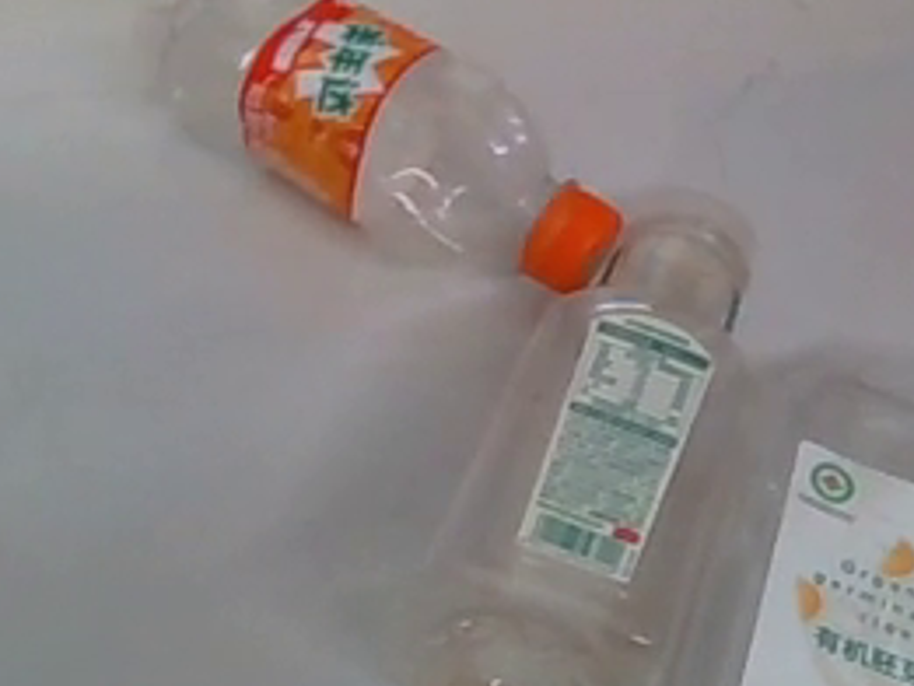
Tip to tip, the bottle at (x=281, y=71) measures about 151 mm.
Comparing the green-and-white label at (x=639, y=379) and the bottle at (x=281, y=71), the more distant object is the bottle.
A grasp on the bottle at (x=281, y=71) requires a jaw opening of about 56 mm.
For the green-and-white label at (x=639, y=379), the width is 29 mm.
